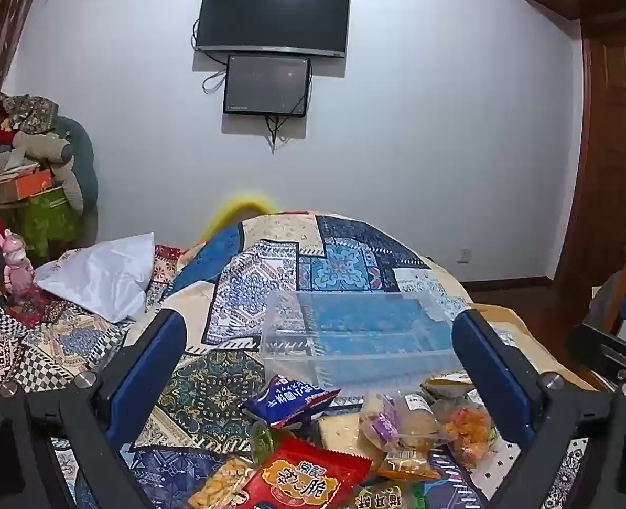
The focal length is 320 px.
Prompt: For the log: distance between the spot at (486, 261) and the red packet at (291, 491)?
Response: It's about 198.4cm.

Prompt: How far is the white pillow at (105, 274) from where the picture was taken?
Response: Looks like 83.8cm.

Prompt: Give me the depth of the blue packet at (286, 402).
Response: Roughly 29.5cm from the viewpoint.

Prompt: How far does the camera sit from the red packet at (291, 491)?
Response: Roughly 19.8cm.

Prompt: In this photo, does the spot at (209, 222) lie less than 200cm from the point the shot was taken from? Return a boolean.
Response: true

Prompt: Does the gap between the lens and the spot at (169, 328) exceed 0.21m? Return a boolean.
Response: false

